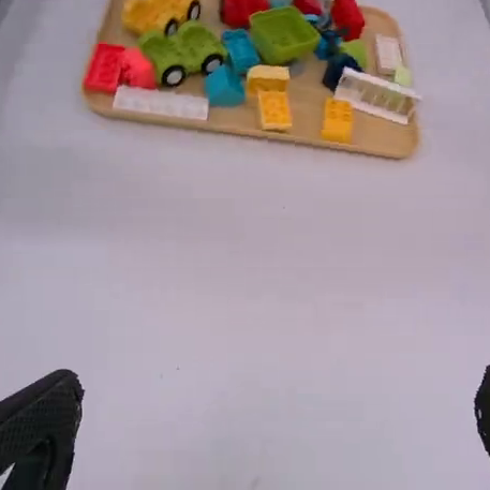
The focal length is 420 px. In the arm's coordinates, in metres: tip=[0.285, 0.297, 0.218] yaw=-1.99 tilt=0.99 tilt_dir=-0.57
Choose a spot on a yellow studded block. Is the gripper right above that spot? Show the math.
Yellow studded block: pixel (275, 112)
Going straight down, the gripper lands at: (210, 452)
Offset right in the picture ≈ 0.041 m
Offset up in the picture ≈ 0.325 m
Picture right, in the arm's axes = (cos(yaw), sin(yaw)) = (cos(-1.99), sin(-1.99)) = (-0.407, -0.913)
Picture up, in the arm's axes = (-sin(yaw), cos(yaw)) = (0.913, -0.407)
Move = offset right · picture right + offset up · picture up = 0.041 · (-0.407, -0.913) + 0.325 · (0.913, -0.407) = (0.280, -0.170) m
Target = tip + move = (0.285, 0.297) + (0.280, -0.170) = (0.565, 0.127) m
Distance to move = √(0.280² + (-0.170)²) = 0.328 m
Lined up (within 0.02 m)? 0.328 ≥ 0.02, so no
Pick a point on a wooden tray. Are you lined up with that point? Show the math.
Wooden tray: pixel (377, 136)
Going straight down, the gripper lands at: (210, 452)
Offset right in the picture ≈ 0.168 m
Offset up in the picture ≈ 0.332 m
Picture right, in the arm's axes = (cos(yaw), sin(yaw)) = (cos(-1.99), sin(-1.99)) = (-0.407, -0.913)
Picture up, in the arm's axes = (-sin(yaw), cos(yaw)) = (0.913, -0.407)
Move = offset right · picture right + offset up · picture up = 0.168 · (-0.407, -0.913) + 0.332 · (0.913, -0.407) = (0.235, -0.289) m
Target = tip + move = (0.285, 0.297) + (0.235, -0.289) = (0.520, 0.008) m
Distance to move = √(0.235² + (-0.289)²) = 0.372 m
Lined up (within 0.02 m)? 0.372 ≥ 0.02, so no
